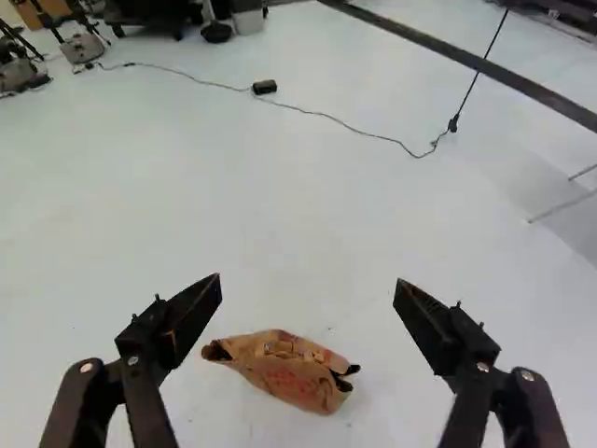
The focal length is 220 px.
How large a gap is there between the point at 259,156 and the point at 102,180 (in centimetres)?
89.6

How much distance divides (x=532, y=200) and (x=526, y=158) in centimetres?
35.1

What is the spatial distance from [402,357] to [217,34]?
116.25 inches

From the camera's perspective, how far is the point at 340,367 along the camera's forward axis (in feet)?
1.761

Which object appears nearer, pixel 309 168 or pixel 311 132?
pixel 309 168

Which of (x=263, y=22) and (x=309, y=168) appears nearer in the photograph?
(x=309, y=168)

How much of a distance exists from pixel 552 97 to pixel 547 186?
109.8 cm

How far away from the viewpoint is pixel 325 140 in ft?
4.577

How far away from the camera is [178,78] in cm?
180.5

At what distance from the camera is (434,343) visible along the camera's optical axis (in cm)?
12.6

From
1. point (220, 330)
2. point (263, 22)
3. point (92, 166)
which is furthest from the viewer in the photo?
point (263, 22)

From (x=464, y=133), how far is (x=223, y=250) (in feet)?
5.371

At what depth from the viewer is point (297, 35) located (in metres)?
2.222

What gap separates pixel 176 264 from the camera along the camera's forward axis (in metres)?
0.978

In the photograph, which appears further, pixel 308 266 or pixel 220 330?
pixel 308 266

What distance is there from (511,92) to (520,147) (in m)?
0.699

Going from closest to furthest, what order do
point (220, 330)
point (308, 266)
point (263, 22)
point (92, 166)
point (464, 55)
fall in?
point (220, 330) < point (308, 266) < point (92, 166) < point (464, 55) < point (263, 22)

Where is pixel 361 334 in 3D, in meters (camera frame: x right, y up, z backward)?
(0.211, -0.381, -0.847)

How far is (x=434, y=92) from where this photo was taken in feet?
5.470

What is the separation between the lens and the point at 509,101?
5.298 ft

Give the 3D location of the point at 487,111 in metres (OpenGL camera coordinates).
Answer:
(1.293, 0.879, -1.550)

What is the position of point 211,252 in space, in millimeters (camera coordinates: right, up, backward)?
(-430, -81, -1008)

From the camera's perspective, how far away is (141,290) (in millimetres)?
919
